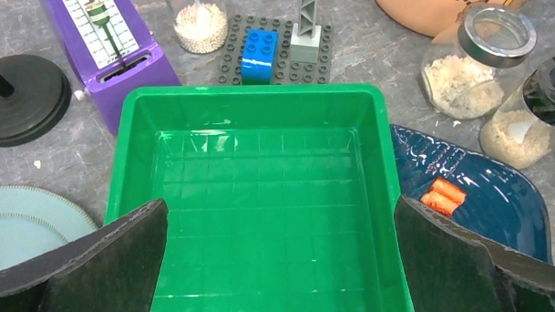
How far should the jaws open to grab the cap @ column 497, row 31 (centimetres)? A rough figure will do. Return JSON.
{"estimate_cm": 7}
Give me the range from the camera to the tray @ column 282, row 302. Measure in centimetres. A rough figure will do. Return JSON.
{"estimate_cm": 35}
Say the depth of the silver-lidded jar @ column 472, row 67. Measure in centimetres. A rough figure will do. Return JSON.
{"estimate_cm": 37}
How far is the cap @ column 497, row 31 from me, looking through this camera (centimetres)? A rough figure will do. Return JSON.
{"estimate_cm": 37}
